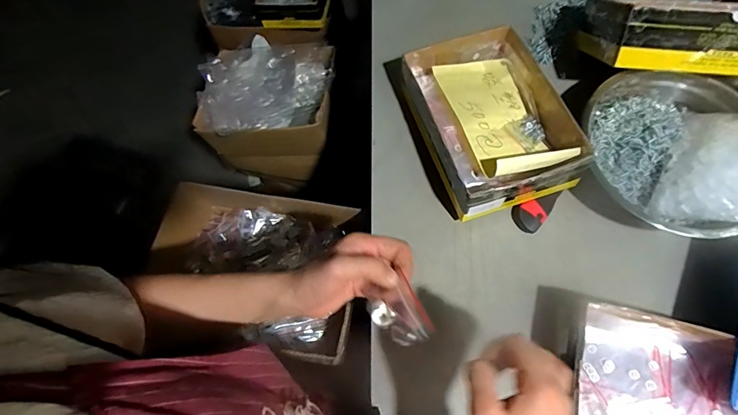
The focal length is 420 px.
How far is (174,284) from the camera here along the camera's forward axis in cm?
42.4

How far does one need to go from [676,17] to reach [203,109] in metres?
0.899

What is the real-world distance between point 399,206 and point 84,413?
434mm

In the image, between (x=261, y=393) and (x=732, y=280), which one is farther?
(x=732, y=280)

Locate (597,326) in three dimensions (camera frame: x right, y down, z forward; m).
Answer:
(0.278, 0.144, 0.514)

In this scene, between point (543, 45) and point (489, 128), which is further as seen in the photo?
point (543, 45)

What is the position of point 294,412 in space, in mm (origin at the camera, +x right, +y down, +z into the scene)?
(-58, 159, 328)

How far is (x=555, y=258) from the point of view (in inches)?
22.48

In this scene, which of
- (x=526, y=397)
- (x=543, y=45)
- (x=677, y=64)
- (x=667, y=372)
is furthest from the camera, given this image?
(x=543, y=45)

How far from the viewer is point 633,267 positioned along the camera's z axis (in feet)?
1.814

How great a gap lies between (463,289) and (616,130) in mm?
311

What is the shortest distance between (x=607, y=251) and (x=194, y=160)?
1382 mm

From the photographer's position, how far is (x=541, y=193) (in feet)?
1.867

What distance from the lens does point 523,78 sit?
623 mm

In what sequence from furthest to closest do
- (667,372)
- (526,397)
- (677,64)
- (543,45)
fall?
(543,45), (677,64), (667,372), (526,397)

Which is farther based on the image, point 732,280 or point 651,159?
point 651,159

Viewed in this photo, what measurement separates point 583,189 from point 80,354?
0.586 m

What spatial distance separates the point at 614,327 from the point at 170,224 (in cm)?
62.7

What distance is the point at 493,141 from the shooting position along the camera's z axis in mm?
575

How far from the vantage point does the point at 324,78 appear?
953 mm

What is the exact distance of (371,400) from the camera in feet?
1.606

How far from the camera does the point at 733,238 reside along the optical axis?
50.6 cm

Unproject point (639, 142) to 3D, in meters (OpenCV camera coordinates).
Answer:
(0.365, -0.087, 0.571)
